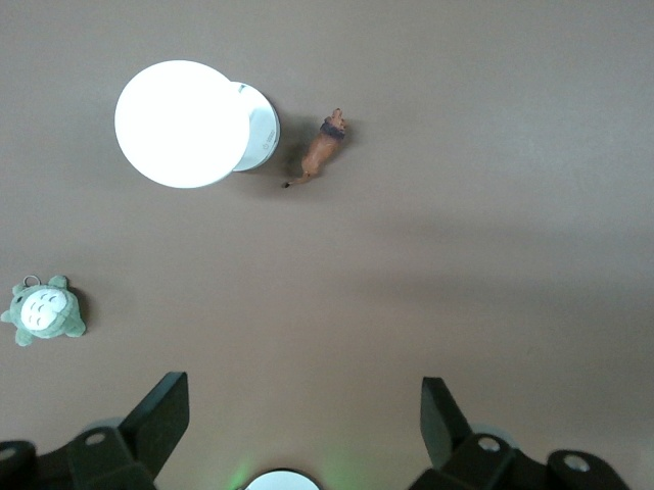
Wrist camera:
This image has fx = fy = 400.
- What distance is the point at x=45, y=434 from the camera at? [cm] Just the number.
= 67.7
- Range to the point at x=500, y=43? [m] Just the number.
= 0.546
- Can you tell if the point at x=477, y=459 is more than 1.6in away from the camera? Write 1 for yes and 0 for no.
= 1
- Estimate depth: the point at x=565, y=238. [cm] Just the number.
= 60.6
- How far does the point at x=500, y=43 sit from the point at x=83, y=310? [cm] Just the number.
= 74.4
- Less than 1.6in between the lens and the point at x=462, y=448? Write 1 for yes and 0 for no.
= 0
